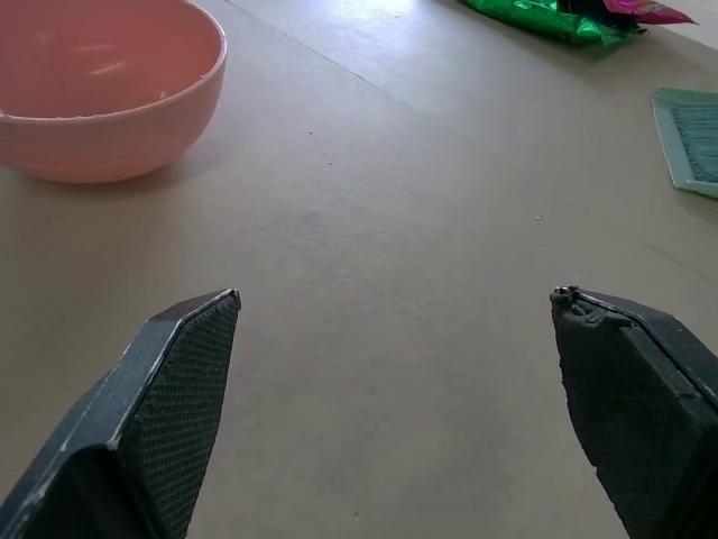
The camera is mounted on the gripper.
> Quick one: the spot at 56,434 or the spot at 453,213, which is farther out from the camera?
That's the spot at 453,213.
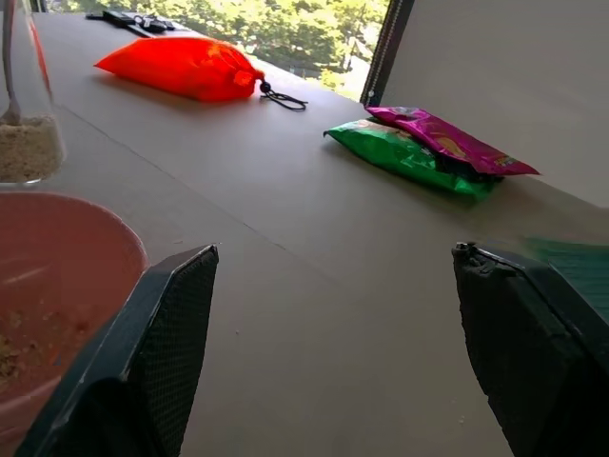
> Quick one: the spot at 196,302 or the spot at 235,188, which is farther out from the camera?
That's the spot at 235,188.
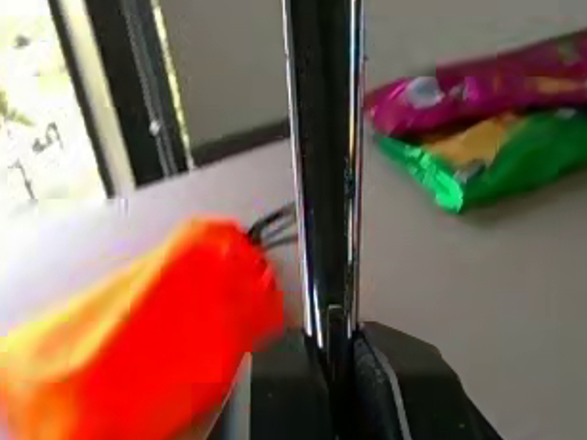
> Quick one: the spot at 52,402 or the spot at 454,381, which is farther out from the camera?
That's the spot at 52,402.
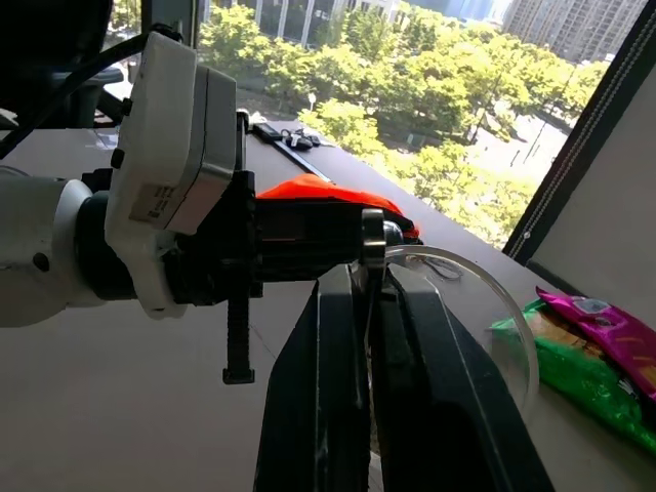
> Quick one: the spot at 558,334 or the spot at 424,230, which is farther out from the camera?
That's the spot at 424,230.
